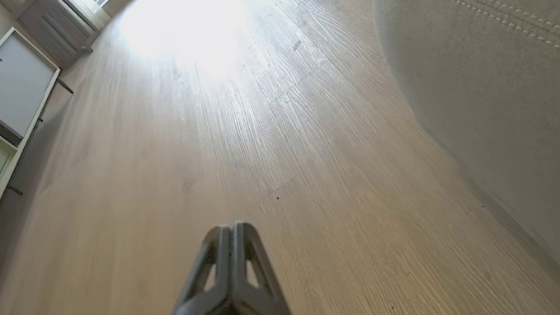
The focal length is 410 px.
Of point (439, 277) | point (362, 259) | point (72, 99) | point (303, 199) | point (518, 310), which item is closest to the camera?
point (518, 310)

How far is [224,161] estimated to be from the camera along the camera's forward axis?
3.300 ft

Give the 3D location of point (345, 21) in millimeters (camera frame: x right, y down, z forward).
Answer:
(164, -347, 1085)

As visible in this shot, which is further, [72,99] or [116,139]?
[72,99]

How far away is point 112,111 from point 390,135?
1.436 metres

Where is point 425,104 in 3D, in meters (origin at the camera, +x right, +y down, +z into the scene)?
(0.139, -0.051, 0.415)

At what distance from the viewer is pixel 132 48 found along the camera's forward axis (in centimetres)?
232.4

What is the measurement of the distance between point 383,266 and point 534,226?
272 millimetres

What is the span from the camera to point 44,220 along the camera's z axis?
4.868ft

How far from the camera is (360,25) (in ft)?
3.382

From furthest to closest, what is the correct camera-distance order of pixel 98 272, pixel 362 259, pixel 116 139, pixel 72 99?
1. pixel 72 99
2. pixel 116 139
3. pixel 98 272
4. pixel 362 259

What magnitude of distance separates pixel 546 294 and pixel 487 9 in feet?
1.137

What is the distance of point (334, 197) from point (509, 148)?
43.6 cm

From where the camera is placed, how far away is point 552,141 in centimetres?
25.6

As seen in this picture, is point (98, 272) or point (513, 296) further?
point (98, 272)

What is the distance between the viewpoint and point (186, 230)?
91.9 cm

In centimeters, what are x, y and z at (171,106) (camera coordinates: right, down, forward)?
(-38.6, -18.1, 143.1)

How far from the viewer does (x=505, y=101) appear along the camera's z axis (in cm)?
28.3

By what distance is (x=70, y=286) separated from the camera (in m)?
1.070

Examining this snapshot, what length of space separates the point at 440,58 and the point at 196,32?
1603mm

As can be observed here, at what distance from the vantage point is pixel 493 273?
514 millimetres

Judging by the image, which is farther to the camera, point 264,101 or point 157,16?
point 157,16

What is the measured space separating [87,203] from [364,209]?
1043mm
